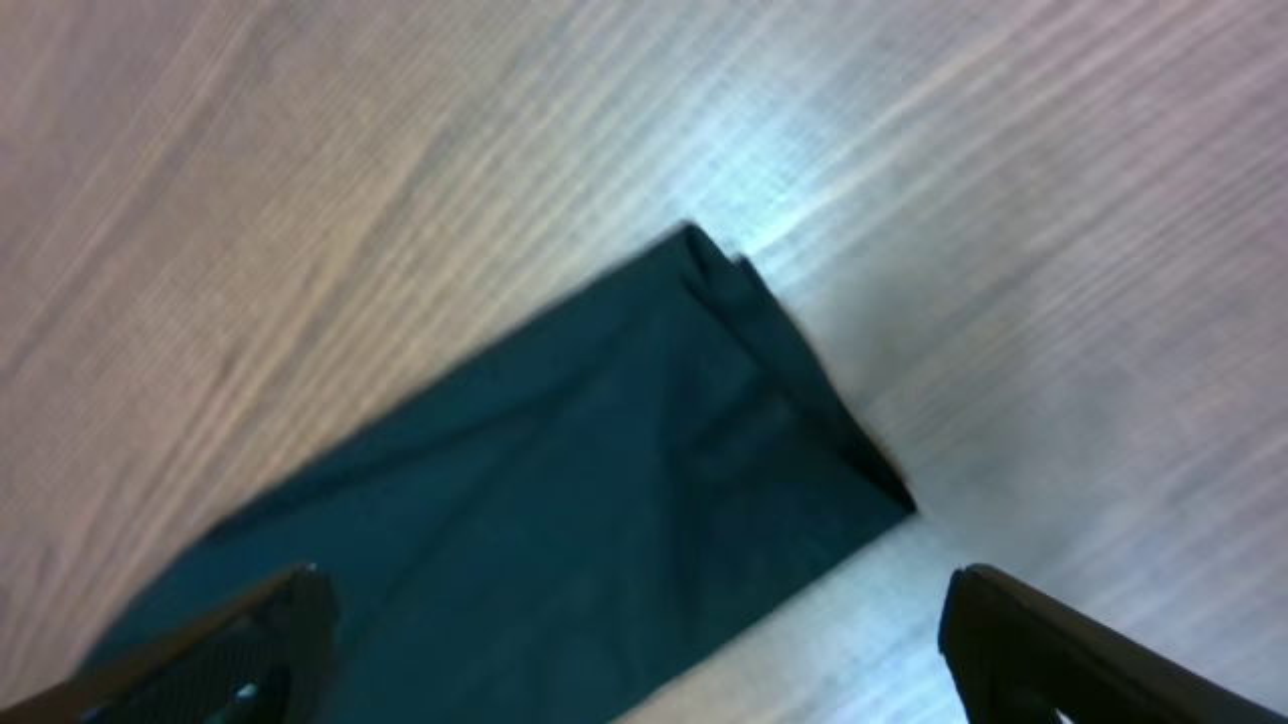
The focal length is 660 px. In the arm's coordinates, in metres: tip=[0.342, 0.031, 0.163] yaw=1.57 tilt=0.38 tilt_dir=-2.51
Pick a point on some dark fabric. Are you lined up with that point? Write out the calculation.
Dark fabric: at (588, 505)
Where the gripper would land: (738, 400)
Gap right in the image ≈ -0.062 m
Gap up in the image ≈ -0.050 m
Image right, in the arm's axes = (cos(yaw), sin(yaw)) = (cos(1.57), sin(1.57)) = (0.001, 1.000)
Image up, in the arm's axes = (-sin(yaw), cos(yaw)) = (-1.000, 0.001)
Move = gap right × image right + gap up × image up = -0.062 × (0.001, 1.000) + (-0.050) × (-1.000, 0.001) = (0.050, -0.062) m
New position = tip + move = (0.342, 0.031) + (0.050, -0.062) = (0.392, -0.031) m
Length of the move = √(0.050² + (-0.062)²) = 0.080 m
Lined up (within 0.02 m)? 0.080 ≥ 0.02, so no
